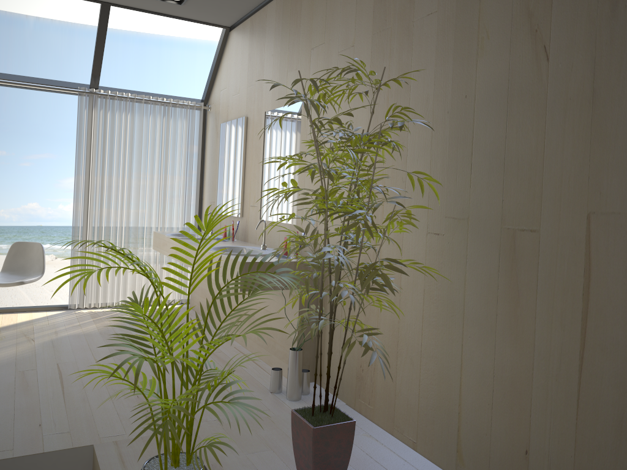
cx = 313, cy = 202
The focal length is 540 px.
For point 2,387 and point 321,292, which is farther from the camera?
point 2,387

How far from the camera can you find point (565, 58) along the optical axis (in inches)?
76.3

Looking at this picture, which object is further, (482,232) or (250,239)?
(250,239)

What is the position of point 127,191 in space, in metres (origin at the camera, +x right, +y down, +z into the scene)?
(-1.82, -0.10, 5.30)

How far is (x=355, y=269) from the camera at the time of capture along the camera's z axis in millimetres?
2298

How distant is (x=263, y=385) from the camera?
3.35 metres

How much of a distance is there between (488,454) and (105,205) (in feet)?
13.7

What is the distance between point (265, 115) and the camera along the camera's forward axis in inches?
171

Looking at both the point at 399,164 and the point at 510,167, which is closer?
the point at 510,167

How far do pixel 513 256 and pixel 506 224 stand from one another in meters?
0.13

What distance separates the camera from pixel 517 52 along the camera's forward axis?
6.98 feet

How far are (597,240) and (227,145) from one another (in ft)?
12.2

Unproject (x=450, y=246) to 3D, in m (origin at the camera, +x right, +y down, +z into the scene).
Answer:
(0.61, 0.20, 2.41)

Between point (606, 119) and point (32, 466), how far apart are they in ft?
8.74

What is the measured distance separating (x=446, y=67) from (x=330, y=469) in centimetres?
181

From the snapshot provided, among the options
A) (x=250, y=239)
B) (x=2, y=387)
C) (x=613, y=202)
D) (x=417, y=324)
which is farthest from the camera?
(x=250, y=239)

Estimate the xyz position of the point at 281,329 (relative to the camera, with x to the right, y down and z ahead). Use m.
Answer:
(-0.21, 0.84, 3.59)

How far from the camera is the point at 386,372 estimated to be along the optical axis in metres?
2.79

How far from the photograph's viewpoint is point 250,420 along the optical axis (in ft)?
9.24

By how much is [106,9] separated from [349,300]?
3367mm

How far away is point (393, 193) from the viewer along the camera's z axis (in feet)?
9.18

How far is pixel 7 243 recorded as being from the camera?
13871 millimetres

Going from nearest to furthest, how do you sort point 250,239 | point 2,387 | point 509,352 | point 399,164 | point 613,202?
point 613,202 → point 509,352 → point 399,164 → point 2,387 → point 250,239
